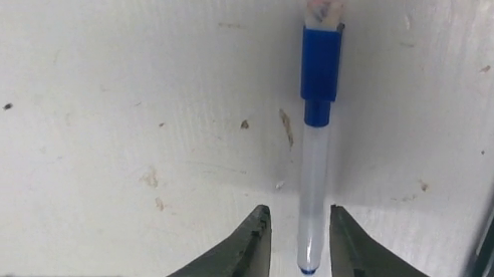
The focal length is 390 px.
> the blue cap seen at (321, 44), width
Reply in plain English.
The blue cap seen at (321, 44) is roughly 1.2 centimetres across.
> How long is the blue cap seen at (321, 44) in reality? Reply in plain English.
The length of the blue cap seen at (321, 44) is about 3.2 centimetres.
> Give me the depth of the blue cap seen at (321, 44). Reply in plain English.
Along the camera's viewing axis, the blue cap seen at (321, 44) is 11.8 centimetres out.
